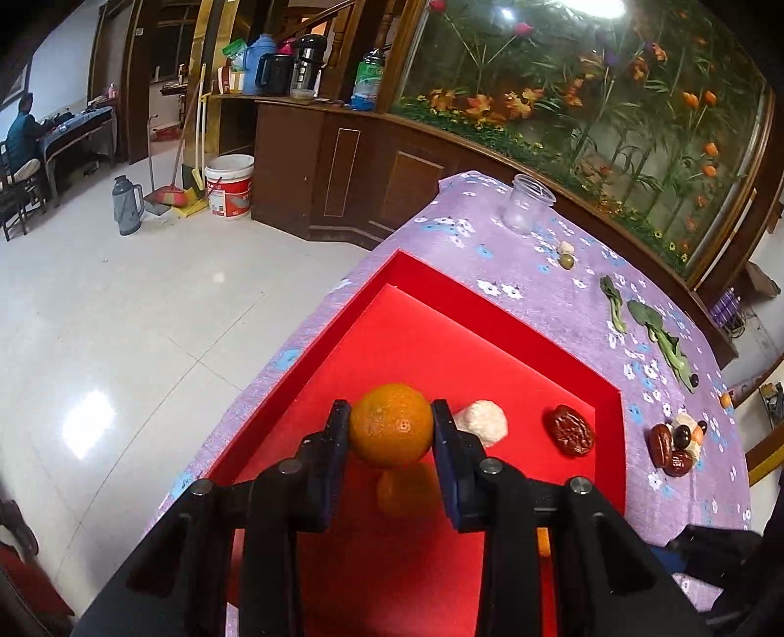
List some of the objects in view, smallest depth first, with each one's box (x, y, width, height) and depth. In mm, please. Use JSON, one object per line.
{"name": "white garlic bulb", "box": [454, 400, 54, 48], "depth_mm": 150}
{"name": "brown dried date", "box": [543, 405, 51, 51], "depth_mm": 182}
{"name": "red tray", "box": [208, 252, 417, 385], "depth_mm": 222}
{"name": "clear plastic jar", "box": [502, 173, 54, 62], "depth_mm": 400}
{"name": "green leafy vegetable", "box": [600, 275, 27, 58], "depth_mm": 412}
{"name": "white plastic bucket", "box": [204, 154, 50, 66], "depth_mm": 1322}

